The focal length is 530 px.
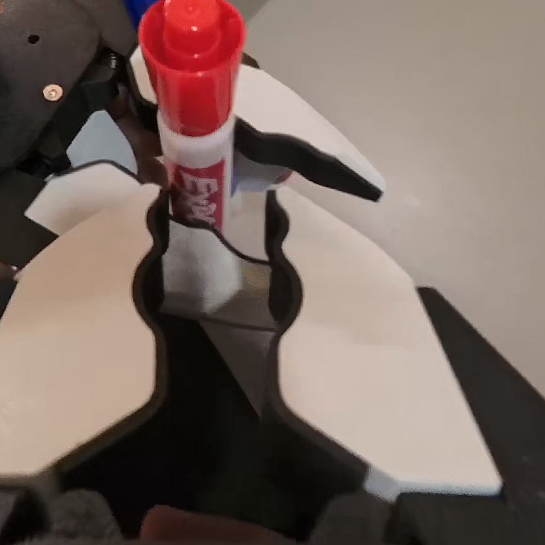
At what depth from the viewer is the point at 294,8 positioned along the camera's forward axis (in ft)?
1.228

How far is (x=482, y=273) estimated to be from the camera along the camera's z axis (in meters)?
0.207

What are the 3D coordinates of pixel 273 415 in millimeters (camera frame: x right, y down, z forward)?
(0, 19, 77)

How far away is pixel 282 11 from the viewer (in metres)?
0.379

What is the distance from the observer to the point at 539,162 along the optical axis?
21.9cm

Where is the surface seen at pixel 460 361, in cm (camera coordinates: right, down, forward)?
(2.8, 1.3, 8.6)

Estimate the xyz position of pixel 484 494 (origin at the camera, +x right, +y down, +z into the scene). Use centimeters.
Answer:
(2.5, 2.6, 6.9)

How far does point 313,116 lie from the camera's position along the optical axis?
0.165m

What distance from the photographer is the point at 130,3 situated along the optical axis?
0.307 feet

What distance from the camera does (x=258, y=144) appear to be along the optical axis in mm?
164

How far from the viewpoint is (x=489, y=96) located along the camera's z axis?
247 mm

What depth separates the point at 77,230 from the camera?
105mm
